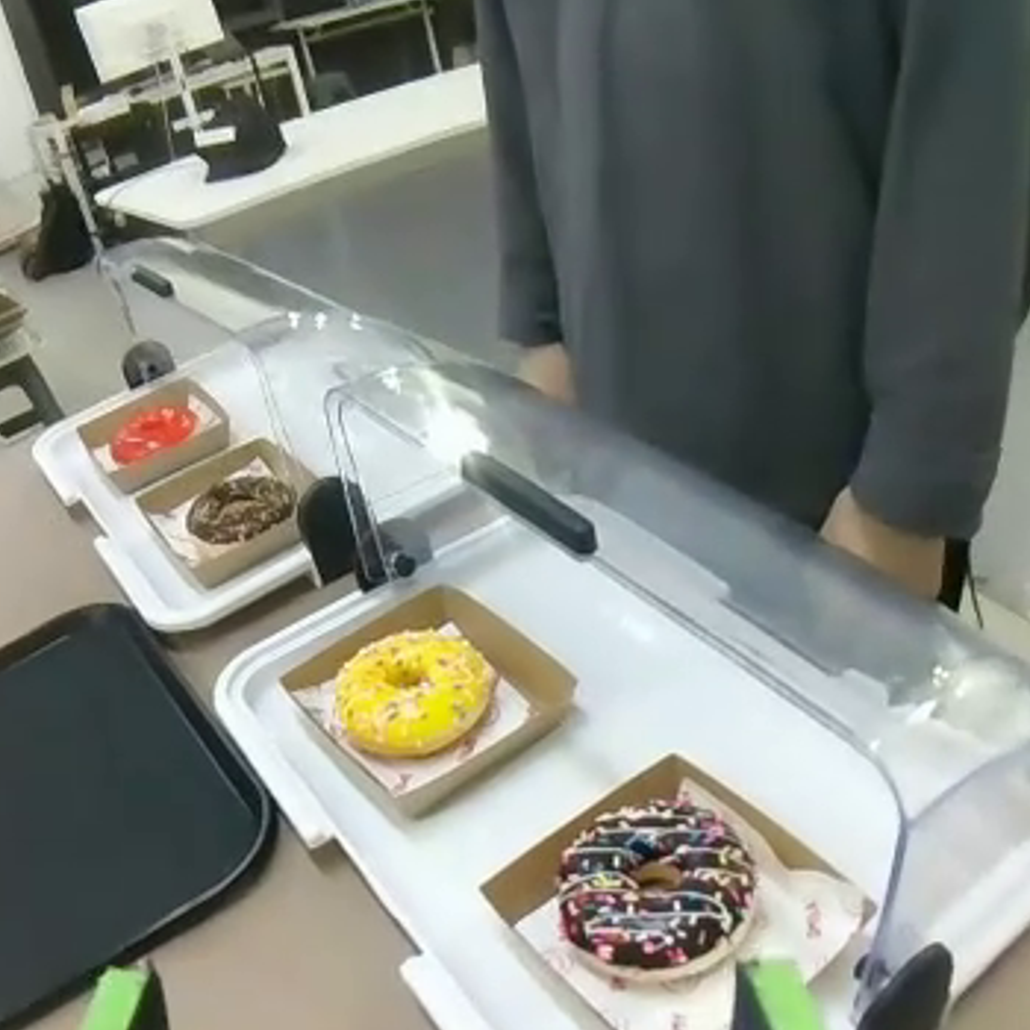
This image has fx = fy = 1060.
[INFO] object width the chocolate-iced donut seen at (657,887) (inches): 3.5
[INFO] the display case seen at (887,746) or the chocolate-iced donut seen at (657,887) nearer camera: display case
